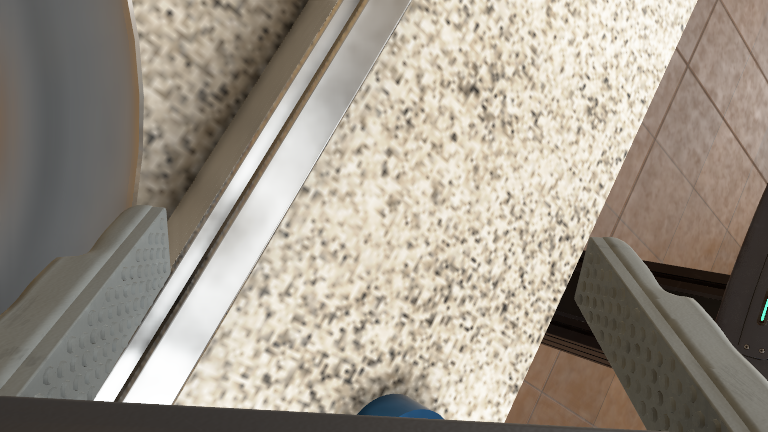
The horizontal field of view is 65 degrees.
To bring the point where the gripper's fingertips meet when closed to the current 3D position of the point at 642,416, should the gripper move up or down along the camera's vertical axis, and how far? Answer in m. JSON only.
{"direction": "down", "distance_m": 0.031}

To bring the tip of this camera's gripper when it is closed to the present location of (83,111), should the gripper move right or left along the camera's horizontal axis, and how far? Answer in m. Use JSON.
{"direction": "left", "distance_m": 0.091}

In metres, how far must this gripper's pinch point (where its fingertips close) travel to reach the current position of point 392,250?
0.173

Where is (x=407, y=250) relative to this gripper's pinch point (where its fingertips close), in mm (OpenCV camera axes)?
(15, 9, 179)

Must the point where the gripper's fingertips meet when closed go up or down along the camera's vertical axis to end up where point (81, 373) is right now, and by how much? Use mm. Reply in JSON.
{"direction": "down", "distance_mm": 19}

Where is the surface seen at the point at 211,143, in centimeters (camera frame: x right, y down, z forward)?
(-7.8, -3.3, 27.5)

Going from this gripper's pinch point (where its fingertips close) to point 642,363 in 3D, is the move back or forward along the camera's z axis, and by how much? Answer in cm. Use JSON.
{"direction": "back", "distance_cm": 3.6}

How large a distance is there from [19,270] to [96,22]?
0.084 meters

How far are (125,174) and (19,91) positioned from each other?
0.063 m

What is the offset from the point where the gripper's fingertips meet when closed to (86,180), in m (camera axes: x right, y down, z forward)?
(-0.089, -0.021, 0.021)

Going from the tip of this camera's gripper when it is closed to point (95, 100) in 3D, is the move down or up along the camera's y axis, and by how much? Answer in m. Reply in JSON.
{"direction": "up", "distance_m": 0.045}

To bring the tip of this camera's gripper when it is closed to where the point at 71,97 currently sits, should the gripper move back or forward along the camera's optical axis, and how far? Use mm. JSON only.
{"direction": "forward", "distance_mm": 26}

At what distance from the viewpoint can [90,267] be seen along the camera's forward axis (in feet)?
0.409

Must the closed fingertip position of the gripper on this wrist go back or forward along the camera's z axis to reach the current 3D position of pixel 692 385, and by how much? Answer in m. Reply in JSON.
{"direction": "back", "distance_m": 0.055}

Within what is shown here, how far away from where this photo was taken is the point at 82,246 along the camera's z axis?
7.14 inches

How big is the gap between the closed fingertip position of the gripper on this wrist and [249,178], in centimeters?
10.0

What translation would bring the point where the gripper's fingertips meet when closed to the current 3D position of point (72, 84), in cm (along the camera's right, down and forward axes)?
(-9.5, -5.1, 2.4)

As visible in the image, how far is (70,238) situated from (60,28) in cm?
6.5

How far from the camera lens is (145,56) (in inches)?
10.08

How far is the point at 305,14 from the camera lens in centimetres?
28.5
